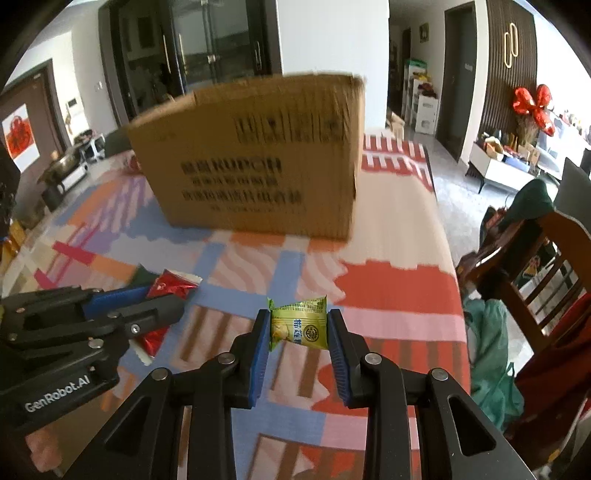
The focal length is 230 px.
Would pixel <406, 365> be farther from the viewpoint than pixel <112, 312>? yep
Checking: how far is the yellow-green snack packet at <299, 323> from my camera right now (centimeters)? 11.4 cm
Tell me the distance from the viewpoint to the red packet at <168, 286>. Report lengths in centimeters. 12.8 cm
Between pixel <479, 151> and the red packet at <168, 286>, how far is it (centimeters)? 232.9 cm
What is the distance between the camera and pixel <272, 240> (centimeters)? 23.5 cm
Of pixel <479, 151> and pixel <277, 231>, which is a longer way from the camera? pixel <479, 151>
